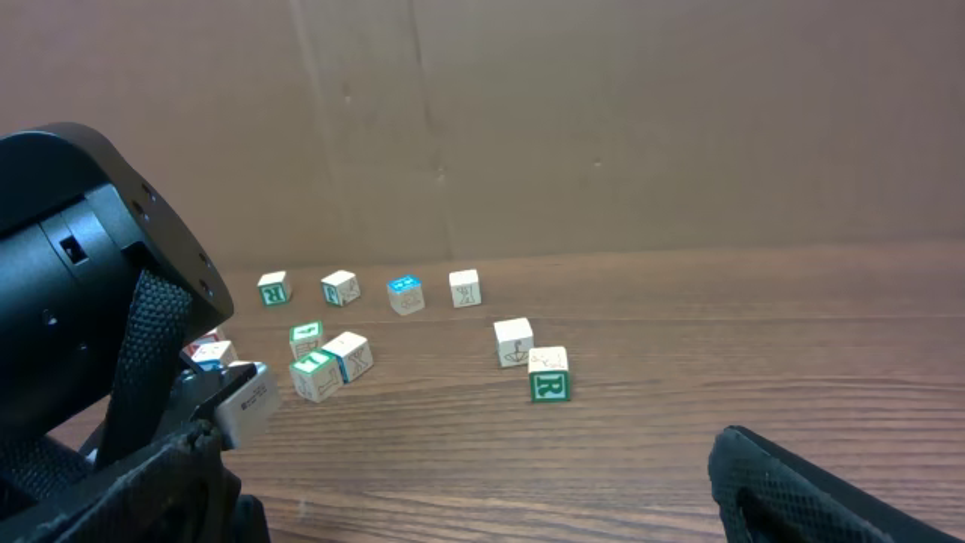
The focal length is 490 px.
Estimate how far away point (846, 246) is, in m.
0.549
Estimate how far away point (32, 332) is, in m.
0.116
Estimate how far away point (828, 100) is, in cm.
51.1
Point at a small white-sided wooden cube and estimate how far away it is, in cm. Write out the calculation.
Position in the image: (514, 332)
Edges: (512, 320), (517, 364)
Size in the image = √((517 − 512)² + (364 − 320)²) = 44 px
Physical size ≈ 3.7 cm
Depth = focal length × physical size / size in the image = 490 × 3.7 / 44 = 41.2 cm
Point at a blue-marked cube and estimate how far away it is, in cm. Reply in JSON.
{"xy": [407, 300], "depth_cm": 53.4}
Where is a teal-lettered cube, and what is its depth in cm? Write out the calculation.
Position in the image: (548, 356)
Edges: (550, 347), (550, 401)
Size in the image = 401 − 347 = 54 px
Physical size ≈ 4.2 cm
Depth = focal length × physical size / size in the image = 490 × 4.2 / 54 = 38.1 cm
